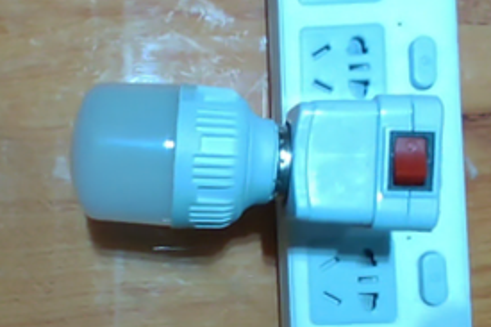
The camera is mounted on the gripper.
> If the photo were rotated 90 degrees counterclockwise, would the red switch appear below or above the bulb?
Above.
> From the camera's spot, on which side of the bulb should I tell someone to look for the red switch, right or left?
Right.
> Should someone behind the camera, looking the same way, grab the socket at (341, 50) with their left or right hand to avoid reaching across their body?
Right.
